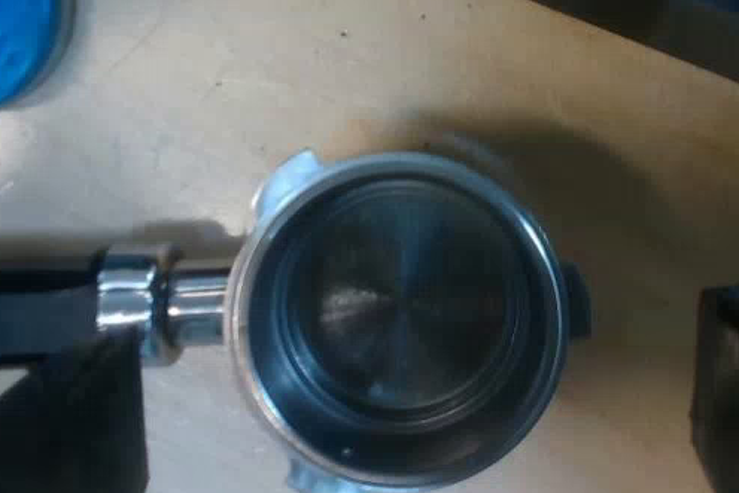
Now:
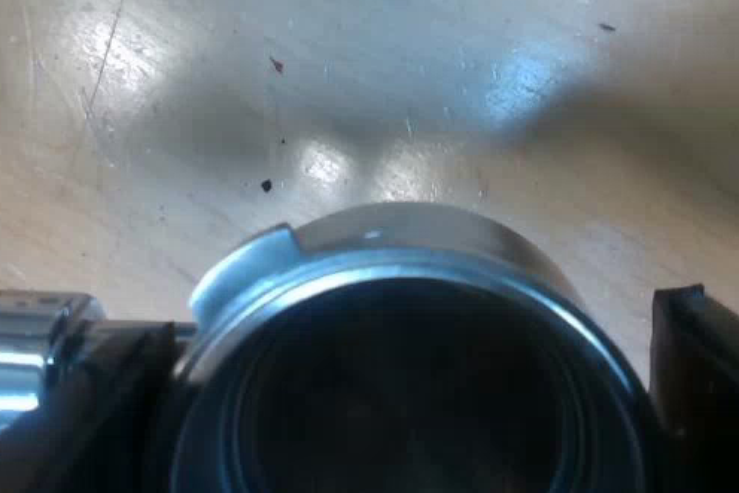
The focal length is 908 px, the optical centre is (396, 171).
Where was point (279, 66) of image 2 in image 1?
hidden
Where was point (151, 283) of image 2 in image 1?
out of view
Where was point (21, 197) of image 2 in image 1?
out of view
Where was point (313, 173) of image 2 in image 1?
out of view
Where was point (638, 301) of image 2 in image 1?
out of view
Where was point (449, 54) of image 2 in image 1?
hidden
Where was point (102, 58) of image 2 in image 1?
out of view
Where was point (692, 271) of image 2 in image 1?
out of view
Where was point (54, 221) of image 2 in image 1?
out of view
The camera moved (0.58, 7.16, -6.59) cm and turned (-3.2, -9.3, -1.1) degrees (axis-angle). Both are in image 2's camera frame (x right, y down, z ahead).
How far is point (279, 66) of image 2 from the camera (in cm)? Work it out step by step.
In image 1: hidden, so can't triangulate
Depth ≈ 28.5 cm
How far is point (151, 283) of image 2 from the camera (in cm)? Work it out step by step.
In image 1: out of view, so can't triangulate
Depth ≈ 30.9 cm
